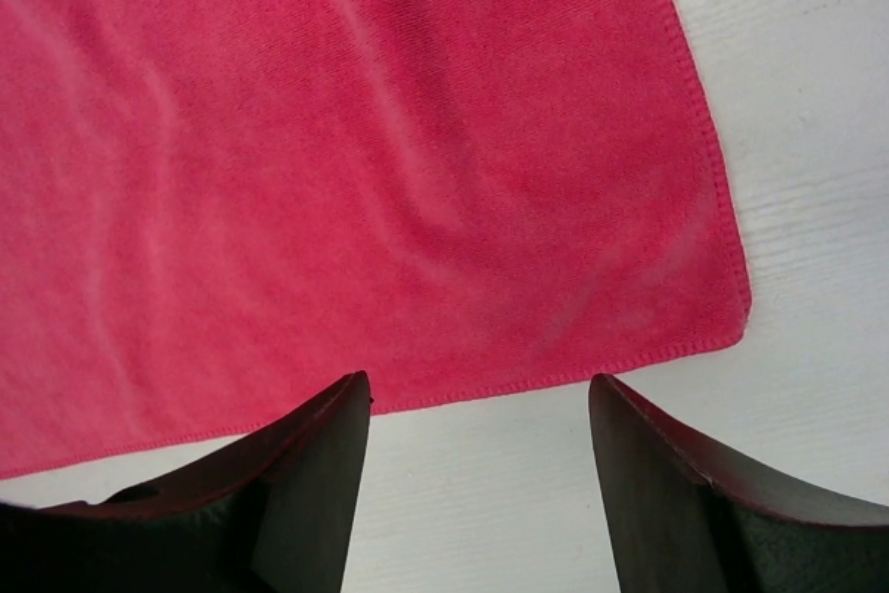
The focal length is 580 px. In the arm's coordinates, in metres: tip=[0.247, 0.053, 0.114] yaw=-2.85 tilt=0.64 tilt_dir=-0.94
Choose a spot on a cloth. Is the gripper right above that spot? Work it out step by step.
Cloth: pixel (428, 171)
Going straight down, the gripper lands at: (537, 294)
Error right in the image ≈ -0.045 m
Error up in the image ≈ 0.050 m
Image right, in the arm's axes = (cos(yaw), sin(yaw)) = (cos(-2.85), sin(-2.85)) = (-0.958, -0.287)
Image up, in the arm's axes = (-sin(yaw), cos(yaw)) = (0.287, -0.958)
Move = error right × image right + error up × image up = -0.045 × (-0.958, -0.287) + 0.050 × (0.287, -0.958) = (0.057, -0.035) m
Target = tip + move = (0.247, 0.053) + (0.057, -0.035) = (0.304, 0.018) m
Distance to move = √(0.057² + (-0.035)²) = 0.067 m
Lined up (within 0.02 m)? 0.067 ≥ 0.02, so no
